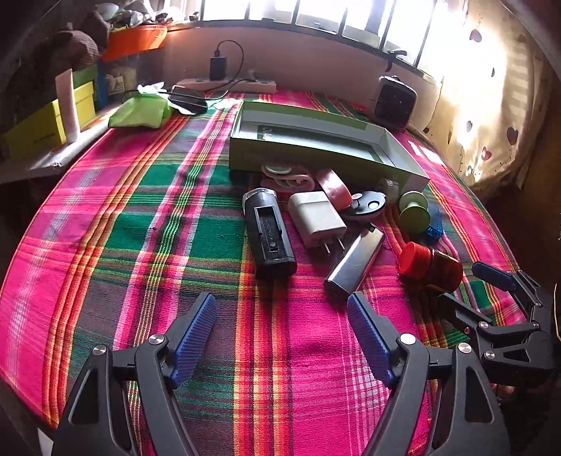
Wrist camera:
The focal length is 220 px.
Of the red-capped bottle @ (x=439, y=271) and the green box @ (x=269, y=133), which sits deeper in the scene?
green box

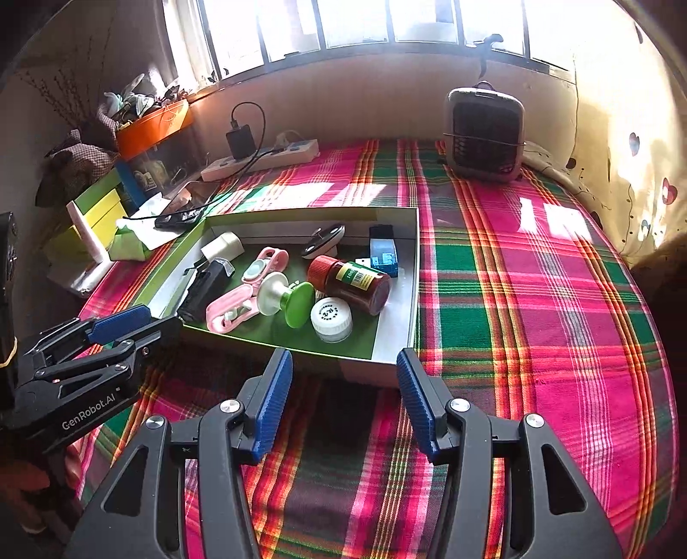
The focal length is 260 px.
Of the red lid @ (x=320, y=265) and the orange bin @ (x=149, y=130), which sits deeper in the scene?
orange bin

